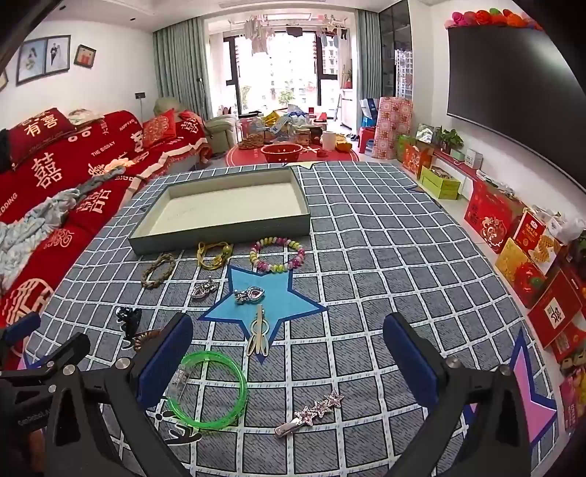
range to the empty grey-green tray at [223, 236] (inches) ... 12.3
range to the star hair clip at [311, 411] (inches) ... 5.6
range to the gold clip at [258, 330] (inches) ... 8.3
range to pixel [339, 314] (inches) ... 8.8
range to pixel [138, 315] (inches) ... 8.8
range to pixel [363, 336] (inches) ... 7.9
